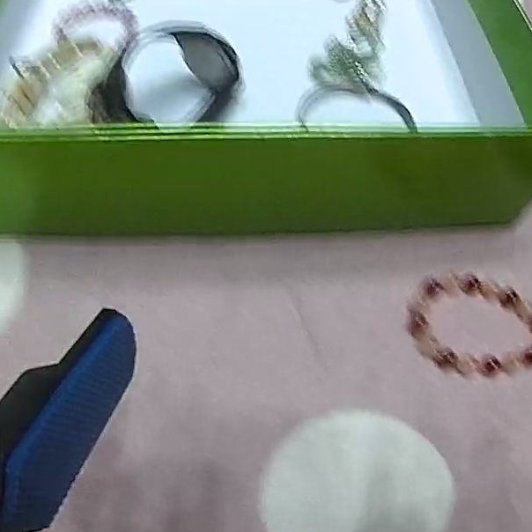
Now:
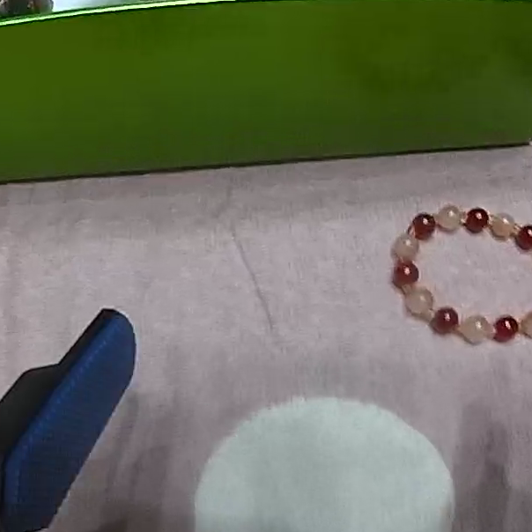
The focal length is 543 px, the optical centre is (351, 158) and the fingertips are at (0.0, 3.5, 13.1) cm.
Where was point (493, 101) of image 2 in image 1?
[487, 194]
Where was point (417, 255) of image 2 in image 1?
[426, 309]
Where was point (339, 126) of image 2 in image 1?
[372, 211]
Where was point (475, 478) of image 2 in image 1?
[469, 477]
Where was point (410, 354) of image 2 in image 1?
[420, 383]
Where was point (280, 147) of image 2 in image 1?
[320, 223]
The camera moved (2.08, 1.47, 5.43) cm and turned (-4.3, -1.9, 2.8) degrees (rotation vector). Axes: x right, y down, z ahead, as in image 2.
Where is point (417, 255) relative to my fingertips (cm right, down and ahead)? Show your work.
Match in image 1: (426, 309)
Lens distortion: too large to triangulate
Estimated depth ~ 17.2 cm
Right of the camera = (x - centre x) * depth / focal length = (417 - 351) * 17.2 / 543 = 2.1 cm
Down from the camera = (y - centre y) * depth / focal length = (255 - 158) * 17.2 / 543 = 3.1 cm
From the fingertips = (right, down, depth) - fingertips = (2.1, 3.1, 17.2) - (0.0, 3.5, 13.1) = (2.1, -0.4, 4.1) cm
Between the fingers? no
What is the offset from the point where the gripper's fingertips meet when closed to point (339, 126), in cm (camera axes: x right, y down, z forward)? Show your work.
Match in image 1: (372, 211)
Lens distortion: small
Without the rotation = (372, 211) rotated by (4.3, 1.9, -2.8) degrees = (391, 169)
Shift in x = 391 - 339 = 52 px
Pixels from centre = 391 - 351 = 40 px
Depth = (focal length * move right - pixels from centre * move ahead) / shift = (543 * 2.08 - 40 * 5.43) / 52 = (1129.44 - 217.2) / 52 = 912.24 / 52 = 17.5 cm
Right of the camera = (x - centre x) * depth / focal length = (339 - 351) * 17.5 / 543 = -0.4 cm
Down from the camera = (y - centre y) * depth / focal length = (126 - 158) * 17.5 / 543 = -1.0 cm
From the fingertips = (right, down, depth) - fingertips = (-0.4, -1.0, 17.5) - (0.0, 3.5, 13.1) = (-0.4, -4.5, 4.4) cm
Between the fingers? no
